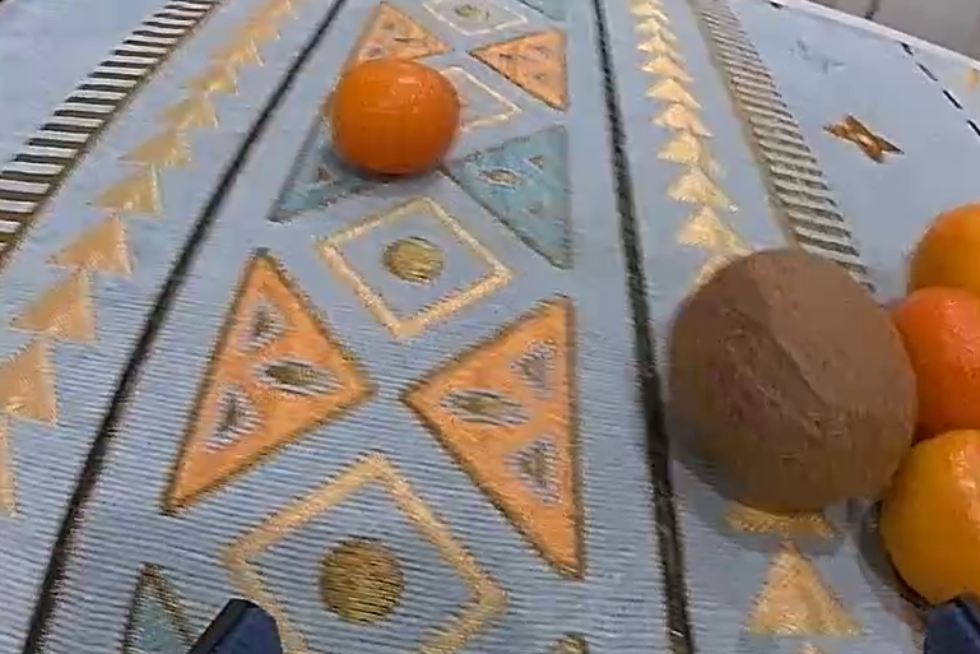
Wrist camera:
For a 0.09 m opening, is the brown kiwi at 790,383 narrow enough? True or false?
true

Depth of the brown kiwi at 790,383 from the viewer?
roughly 0.158 m

